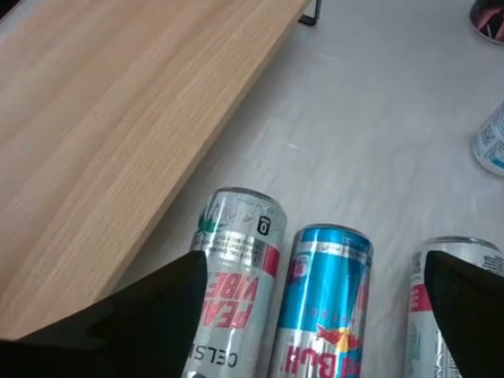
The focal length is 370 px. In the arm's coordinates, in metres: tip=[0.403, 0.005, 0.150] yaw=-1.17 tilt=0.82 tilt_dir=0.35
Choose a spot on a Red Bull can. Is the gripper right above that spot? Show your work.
Red Bull can: at (315, 367)
Spot straight below the gripper: (287, 323)
Error right in the picture ≈ 0.015 m
Error up in the picture ≈ -0.023 m
Picture right, in the arm's axes = (cos(yaw), sin(yaw)) = (cos(-1.17), sin(-1.17)) = (0.390, -0.921)
Picture up, in the arm's axes = (-sin(yaw), cos(yaw)) = (0.921, 0.390)
Move = error right × picture right + error up × picture up = 0.015 × (0.390, -0.921) + (-0.023) × (0.921, 0.390) = (-0.015, -0.023) m
Target = tip + move = (0.403, 0.005) + (-0.015, -0.023) = (0.388, -0.018) m
Length of the move = √((-0.015)² + (-0.023)²) = 0.027 m
Lined up (within 0.02 m)? 0.027 ≥ 0.02, so no
